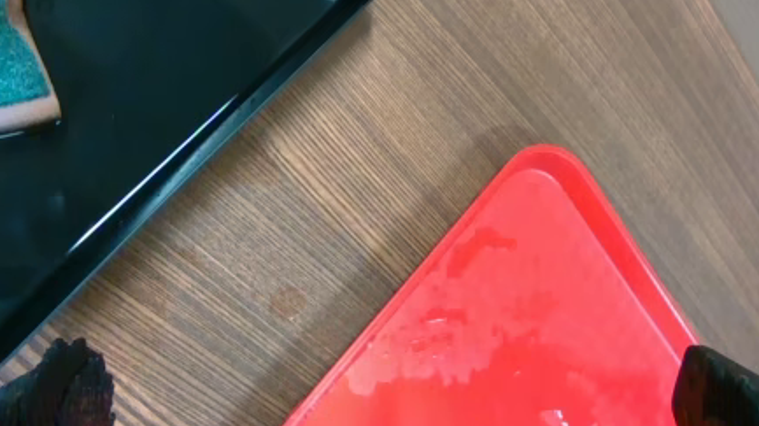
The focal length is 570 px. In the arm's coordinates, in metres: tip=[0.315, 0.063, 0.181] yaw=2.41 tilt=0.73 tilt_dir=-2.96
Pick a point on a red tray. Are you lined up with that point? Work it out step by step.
Red tray: at (498, 386)
Going straight down, the gripper lands at: (185, 284)
Error right in the image ≈ 0.184 m
Error up in the image ≈ -0.067 m
Image right, in the arm's axes = (cos(yaw), sin(yaw)) = (cos(2.41), sin(2.41)) = (-0.744, 0.668)
Image up, in the arm's axes = (-sin(yaw), cos(yaw)) = (-0.668, -0.744)
Move = error right · image right + error up · image up = 0.184 · (-0.744, 0.668) + (-0.067) · (-0.668, -0.744) = (-0.092, 0.173) m
New position = tip + move = (0.315, 0.063) + (-0.092, 0.173) = (0.223, 0.236) m
Length of the move = √((-0.092)² + 0.173²) = 0.196 m
Lined up (within 0.02 m)? 0.196 ≥ 0.02, so no
